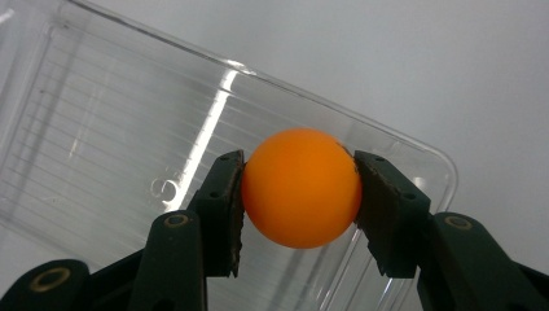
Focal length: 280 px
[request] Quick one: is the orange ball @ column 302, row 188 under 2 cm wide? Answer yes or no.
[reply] No.
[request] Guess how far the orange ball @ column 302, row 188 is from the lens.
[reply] 7.5 cm.
